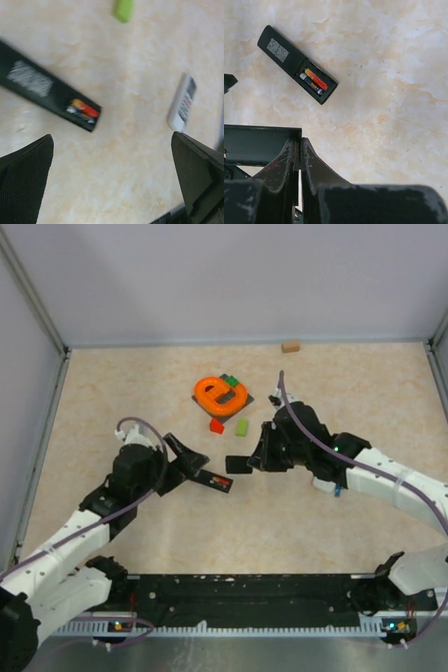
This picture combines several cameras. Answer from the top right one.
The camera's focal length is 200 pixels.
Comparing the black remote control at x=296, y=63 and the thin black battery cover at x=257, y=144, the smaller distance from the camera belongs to the thin black battery cover.
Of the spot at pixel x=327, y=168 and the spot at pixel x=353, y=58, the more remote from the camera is the spot at pixel x=353, y=58.
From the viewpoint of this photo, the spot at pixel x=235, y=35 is 35 cm away.
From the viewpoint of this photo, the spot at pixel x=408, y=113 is 26 cm away.
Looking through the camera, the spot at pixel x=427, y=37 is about 24 cm away.
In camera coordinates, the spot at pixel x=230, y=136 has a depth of 14 cm.
